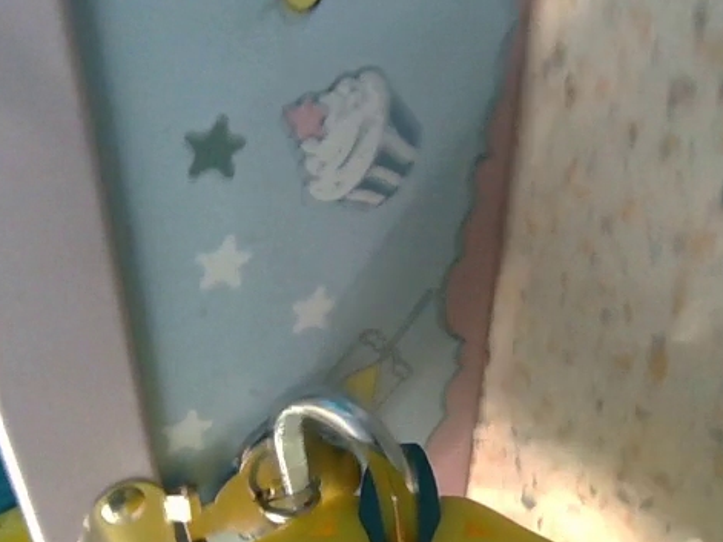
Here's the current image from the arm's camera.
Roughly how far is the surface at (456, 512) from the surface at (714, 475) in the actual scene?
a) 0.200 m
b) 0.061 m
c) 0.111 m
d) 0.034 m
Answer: d
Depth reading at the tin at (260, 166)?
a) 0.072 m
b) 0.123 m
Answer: a
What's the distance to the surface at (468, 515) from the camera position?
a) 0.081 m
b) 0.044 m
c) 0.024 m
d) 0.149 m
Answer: a
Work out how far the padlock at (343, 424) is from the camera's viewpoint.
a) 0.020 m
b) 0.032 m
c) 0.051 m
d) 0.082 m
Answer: d
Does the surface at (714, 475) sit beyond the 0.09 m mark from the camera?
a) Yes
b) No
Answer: b
